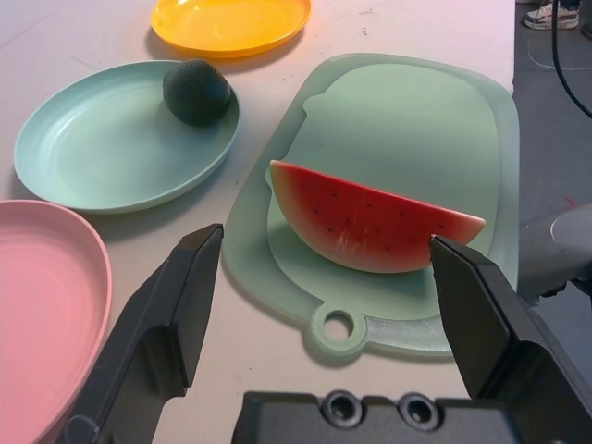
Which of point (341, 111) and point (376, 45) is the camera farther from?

point (376, 45)

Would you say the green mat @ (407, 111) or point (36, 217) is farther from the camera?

green mat @ (407, 111)

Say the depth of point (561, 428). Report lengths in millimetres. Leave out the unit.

69

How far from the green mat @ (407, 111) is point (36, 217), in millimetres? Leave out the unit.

343

